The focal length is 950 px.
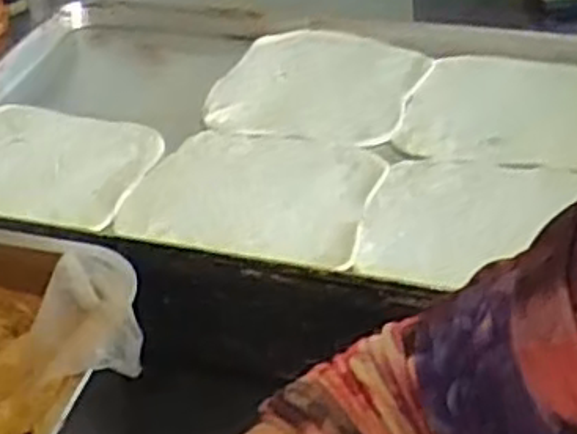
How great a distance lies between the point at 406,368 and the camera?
1.222 feet

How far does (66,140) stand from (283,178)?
0.224m

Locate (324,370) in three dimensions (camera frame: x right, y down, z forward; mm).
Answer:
(15, 64, 394)

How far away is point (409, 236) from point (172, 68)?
38.8cm

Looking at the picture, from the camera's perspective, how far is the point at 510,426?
336mm

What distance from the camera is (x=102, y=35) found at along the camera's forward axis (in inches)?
42.51

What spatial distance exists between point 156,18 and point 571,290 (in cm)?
83.4

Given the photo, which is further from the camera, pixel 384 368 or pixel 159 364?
pixel 159 364

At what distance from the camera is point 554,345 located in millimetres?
316

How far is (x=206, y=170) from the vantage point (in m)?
0.834

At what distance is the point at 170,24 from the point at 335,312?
1.652ft

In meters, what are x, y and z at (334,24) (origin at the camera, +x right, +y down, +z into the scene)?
(0.049, -0.211, 1.053)

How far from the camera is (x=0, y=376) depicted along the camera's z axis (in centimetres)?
58.4

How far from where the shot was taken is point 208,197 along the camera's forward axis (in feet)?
2.606

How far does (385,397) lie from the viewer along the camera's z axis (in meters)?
0.379

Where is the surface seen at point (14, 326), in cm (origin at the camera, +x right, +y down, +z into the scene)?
(-19.5, 7.8, 66.1)

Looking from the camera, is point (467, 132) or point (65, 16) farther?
point (65, 16)

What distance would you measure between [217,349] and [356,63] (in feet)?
1.272

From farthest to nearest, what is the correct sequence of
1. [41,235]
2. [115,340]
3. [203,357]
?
[203,357] → [41,235] → [115,340]

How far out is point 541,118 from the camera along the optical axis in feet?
2.835

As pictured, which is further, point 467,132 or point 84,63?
point 84,63

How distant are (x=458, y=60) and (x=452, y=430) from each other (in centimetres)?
68.4

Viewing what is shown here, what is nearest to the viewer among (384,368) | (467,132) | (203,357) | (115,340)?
(384,368)
